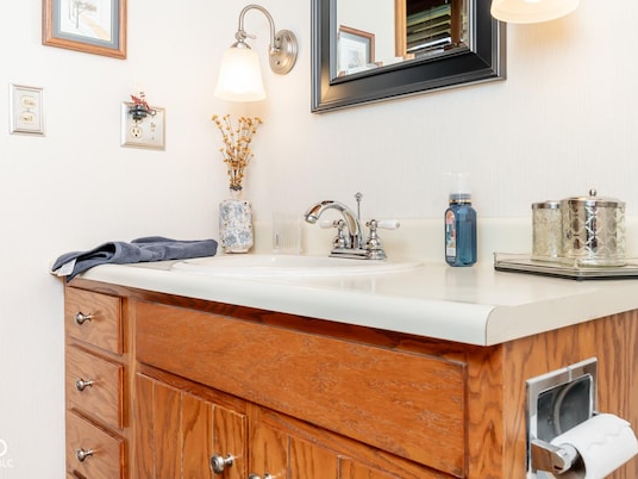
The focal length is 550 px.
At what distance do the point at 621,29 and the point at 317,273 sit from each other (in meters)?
0.70

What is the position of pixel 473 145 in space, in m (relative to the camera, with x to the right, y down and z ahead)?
(0.34, -0.20, 1.20)

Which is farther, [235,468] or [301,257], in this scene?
[301,257]

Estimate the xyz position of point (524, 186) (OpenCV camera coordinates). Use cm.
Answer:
(42, -11, 112)

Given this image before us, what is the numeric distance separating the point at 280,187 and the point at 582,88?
91cm

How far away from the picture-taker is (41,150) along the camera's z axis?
1.44 meters

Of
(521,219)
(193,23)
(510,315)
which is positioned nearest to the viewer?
(510,315)

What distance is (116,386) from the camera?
3.88 ft

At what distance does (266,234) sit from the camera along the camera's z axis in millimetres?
1715

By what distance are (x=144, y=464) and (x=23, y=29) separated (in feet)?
3.62

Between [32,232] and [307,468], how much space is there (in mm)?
1040

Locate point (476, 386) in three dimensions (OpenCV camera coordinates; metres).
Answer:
(0.16, 0.15, 0.54)

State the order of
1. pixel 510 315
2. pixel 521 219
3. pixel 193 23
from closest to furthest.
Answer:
pixel 510 315
pixel 521 219
pixel 193 23

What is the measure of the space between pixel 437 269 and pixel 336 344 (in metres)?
0.42

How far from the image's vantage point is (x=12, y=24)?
140cm

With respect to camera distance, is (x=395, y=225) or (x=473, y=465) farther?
(x=395, y=225)

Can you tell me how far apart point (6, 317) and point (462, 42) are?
1.28m

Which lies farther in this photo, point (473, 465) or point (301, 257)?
point (301, 257)

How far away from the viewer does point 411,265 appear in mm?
1056

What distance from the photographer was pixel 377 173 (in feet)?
4.61

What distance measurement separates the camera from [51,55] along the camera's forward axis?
1460mm

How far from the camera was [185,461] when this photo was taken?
0.98 meters

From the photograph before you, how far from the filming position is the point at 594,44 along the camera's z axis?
40.1 inches
